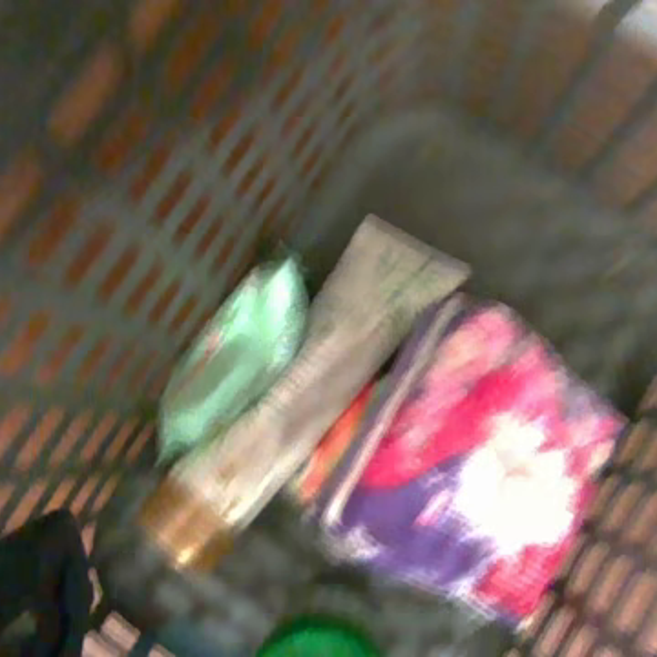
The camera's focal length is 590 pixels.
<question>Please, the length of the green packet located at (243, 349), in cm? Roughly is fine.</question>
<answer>11</answer>
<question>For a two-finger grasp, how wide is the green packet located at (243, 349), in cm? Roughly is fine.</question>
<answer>4</answer>
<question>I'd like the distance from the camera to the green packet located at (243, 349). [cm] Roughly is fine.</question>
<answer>30</answer>
